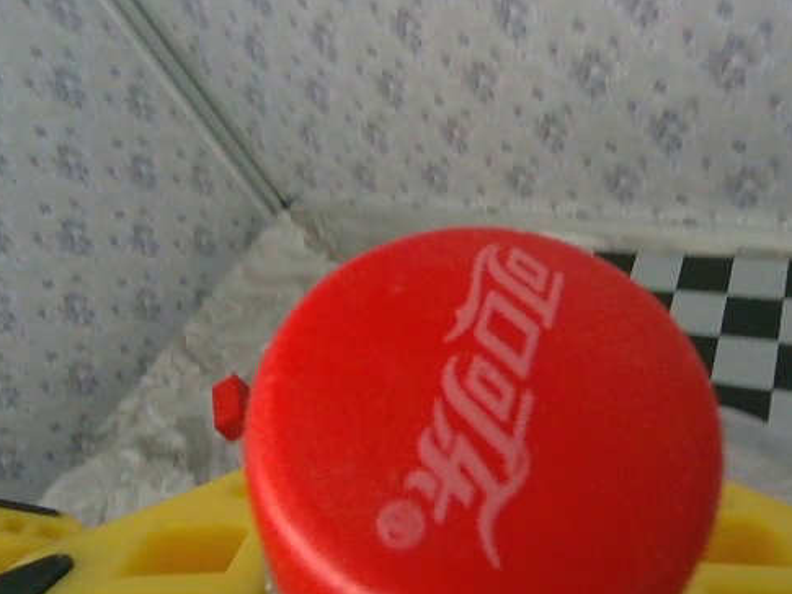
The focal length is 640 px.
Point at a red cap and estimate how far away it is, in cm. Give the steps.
Position in the image: (485, 456)
Endpoints: (245, 432), (719, 432)
Size in the image = 719 - 245 = 474 px
Real size ≈ 3.8 cm
Depth = focal length × real size / size in the image = 640 × 3.8 / 474 = 5.1 cm
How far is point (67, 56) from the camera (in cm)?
72.8
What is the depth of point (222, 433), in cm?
63.1
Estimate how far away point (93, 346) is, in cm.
78.1
